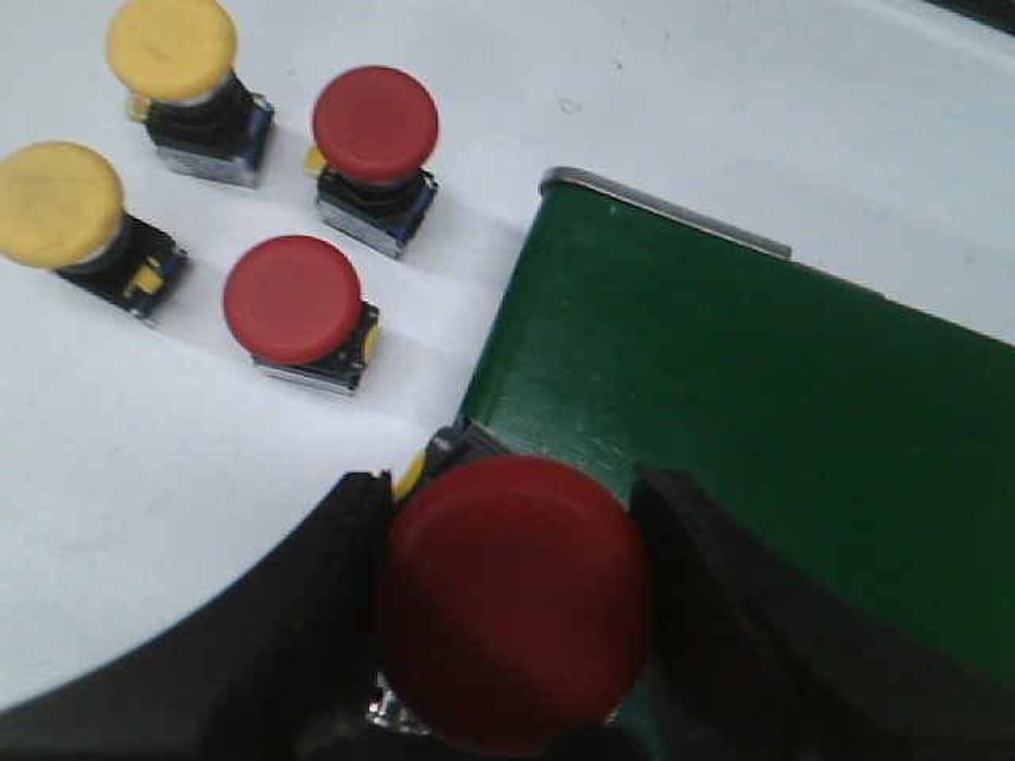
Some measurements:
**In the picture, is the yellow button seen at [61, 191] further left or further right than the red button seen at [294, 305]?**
Left.

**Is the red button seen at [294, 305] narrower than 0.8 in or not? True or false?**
False.

